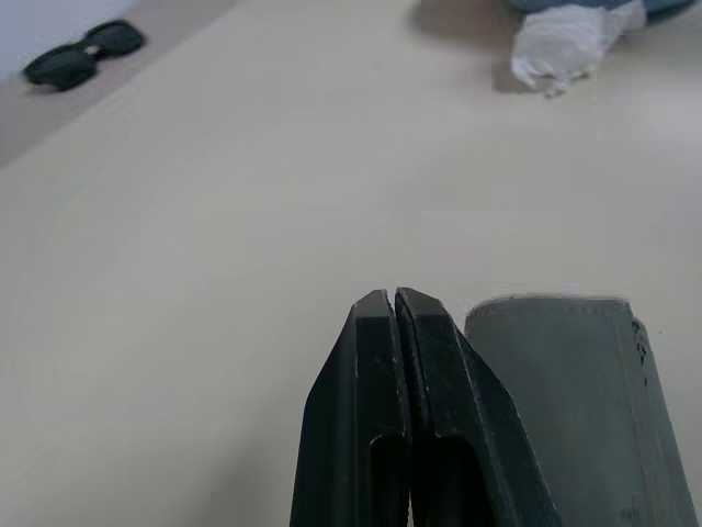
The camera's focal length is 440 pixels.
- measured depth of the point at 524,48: 286 mm
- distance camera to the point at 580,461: 104 mm
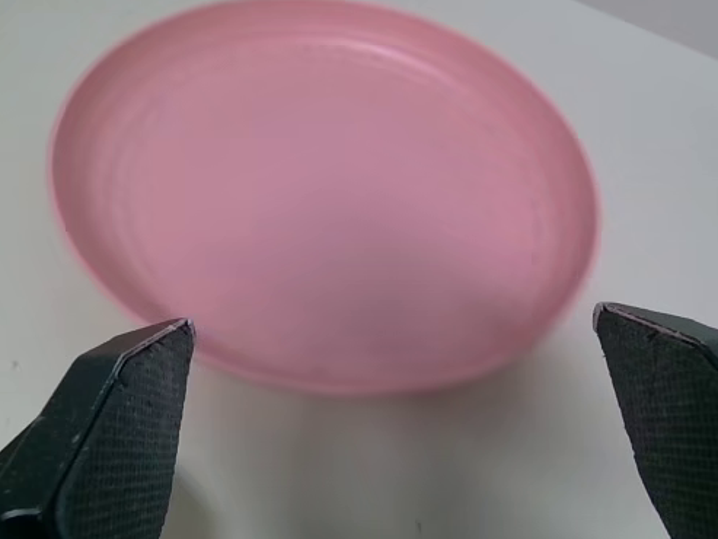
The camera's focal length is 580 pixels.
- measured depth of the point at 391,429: 167 mm
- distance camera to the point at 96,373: 70 mm
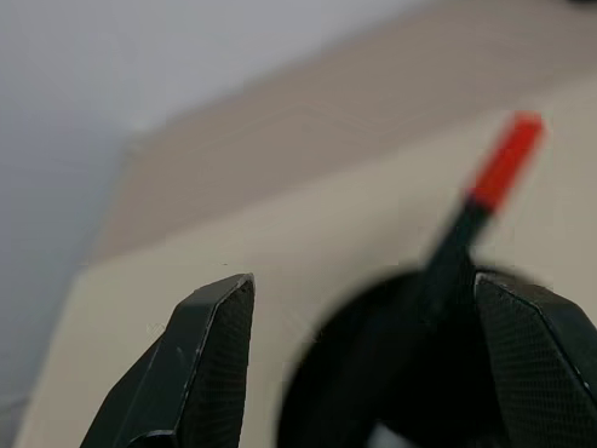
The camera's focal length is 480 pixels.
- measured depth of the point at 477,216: 132 mm
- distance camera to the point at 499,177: 135 mm
